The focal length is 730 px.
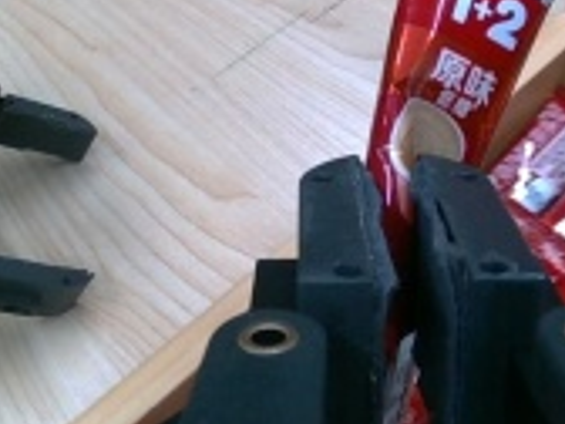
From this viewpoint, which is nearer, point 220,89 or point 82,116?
point 82,116

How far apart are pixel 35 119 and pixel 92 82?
6.0 cm

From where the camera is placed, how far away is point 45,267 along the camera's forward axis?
272mm

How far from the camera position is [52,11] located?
1.323 ft

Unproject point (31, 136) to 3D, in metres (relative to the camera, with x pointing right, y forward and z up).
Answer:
(-0.106, 0.318, 0.033)

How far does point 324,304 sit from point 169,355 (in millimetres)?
125

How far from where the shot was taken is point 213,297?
0.934ft

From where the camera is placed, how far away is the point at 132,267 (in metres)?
0.30

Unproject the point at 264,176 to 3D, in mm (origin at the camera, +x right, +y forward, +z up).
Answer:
(-7, 313, 15)

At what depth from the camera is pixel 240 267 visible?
0.950ft

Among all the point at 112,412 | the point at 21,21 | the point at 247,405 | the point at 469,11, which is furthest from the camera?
the point at 21,21

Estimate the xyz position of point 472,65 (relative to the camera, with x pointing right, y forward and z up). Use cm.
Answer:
(2.6, 9.9, 2.0)

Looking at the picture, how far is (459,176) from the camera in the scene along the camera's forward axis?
0.314 ft

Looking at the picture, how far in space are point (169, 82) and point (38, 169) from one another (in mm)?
73

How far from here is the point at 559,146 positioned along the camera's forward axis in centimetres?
23.1

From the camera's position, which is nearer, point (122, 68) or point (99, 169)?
point (99, 169)

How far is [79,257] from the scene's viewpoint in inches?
12.08

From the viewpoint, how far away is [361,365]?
0.07 meters

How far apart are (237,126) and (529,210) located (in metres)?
0.15

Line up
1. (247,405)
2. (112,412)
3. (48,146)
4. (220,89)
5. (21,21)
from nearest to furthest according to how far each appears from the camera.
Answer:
(247,405) < (112,412) < (48,146) < (220,89) < (21,21)

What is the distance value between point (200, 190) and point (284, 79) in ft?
0.23

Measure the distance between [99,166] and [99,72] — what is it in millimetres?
62

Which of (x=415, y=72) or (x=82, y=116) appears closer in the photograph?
(x=415, y=72)
